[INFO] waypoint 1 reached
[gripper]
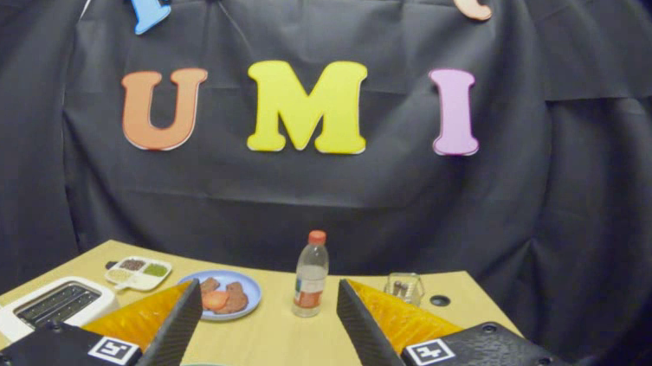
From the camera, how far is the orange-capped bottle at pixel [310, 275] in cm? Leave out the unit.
52.3
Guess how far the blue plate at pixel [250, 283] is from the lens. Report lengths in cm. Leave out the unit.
62.6
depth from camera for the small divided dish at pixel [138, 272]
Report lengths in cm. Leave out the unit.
57.1
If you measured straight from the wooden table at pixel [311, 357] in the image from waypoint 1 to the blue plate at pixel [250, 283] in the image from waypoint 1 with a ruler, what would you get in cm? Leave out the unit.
28.2
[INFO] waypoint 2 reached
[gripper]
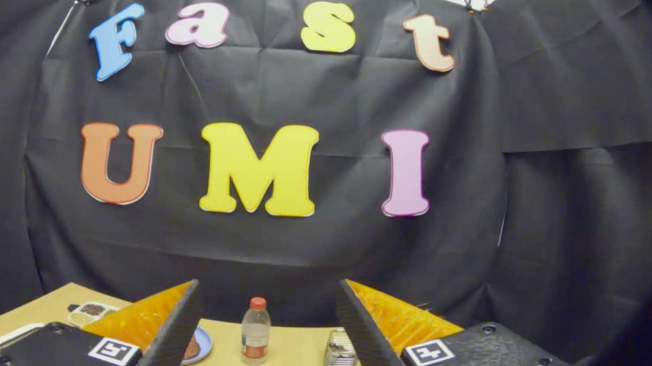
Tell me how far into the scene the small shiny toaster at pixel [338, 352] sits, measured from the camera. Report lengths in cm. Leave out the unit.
51.1
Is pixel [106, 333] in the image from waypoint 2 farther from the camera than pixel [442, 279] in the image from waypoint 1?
no
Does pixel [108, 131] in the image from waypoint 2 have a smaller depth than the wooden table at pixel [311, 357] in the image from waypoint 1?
no
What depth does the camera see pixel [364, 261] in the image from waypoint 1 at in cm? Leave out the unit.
88.2
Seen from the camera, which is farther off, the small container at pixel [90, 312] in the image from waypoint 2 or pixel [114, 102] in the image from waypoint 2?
pixel [114, 102] in the image from waypoint 2
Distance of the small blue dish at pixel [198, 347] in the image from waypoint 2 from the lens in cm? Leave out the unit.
51.3
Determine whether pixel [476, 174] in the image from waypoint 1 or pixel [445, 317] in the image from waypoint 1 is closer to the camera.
pixel [445, 317] in the image from waypoint 1
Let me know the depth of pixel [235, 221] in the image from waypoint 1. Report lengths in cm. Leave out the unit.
84.1
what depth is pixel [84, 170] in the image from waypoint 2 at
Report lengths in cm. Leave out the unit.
69.0
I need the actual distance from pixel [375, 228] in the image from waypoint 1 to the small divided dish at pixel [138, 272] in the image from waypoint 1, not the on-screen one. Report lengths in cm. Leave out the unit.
70.1
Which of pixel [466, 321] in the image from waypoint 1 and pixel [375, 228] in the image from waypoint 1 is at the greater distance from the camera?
pixel [375, 228] in the image from waypoint 1
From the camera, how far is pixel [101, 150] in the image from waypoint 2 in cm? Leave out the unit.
71.4
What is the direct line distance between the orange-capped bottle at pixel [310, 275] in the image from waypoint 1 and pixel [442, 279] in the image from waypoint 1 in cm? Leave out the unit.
43.0
